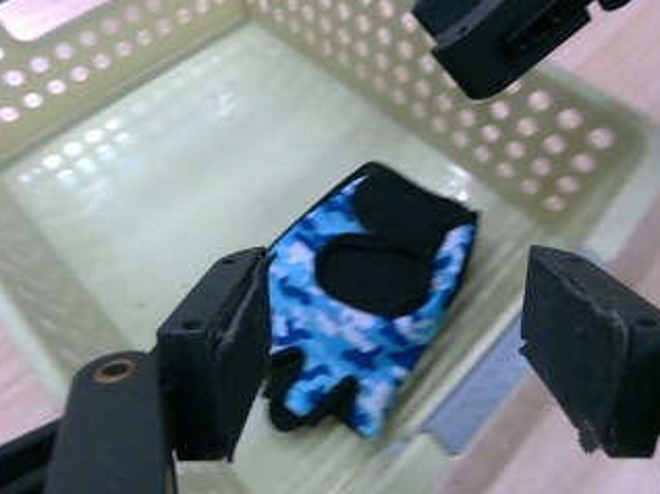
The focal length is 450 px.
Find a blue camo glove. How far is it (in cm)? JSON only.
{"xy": [370, 254], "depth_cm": 21.2}
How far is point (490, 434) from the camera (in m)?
0.195
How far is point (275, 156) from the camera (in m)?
0.268
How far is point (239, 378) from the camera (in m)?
0.080
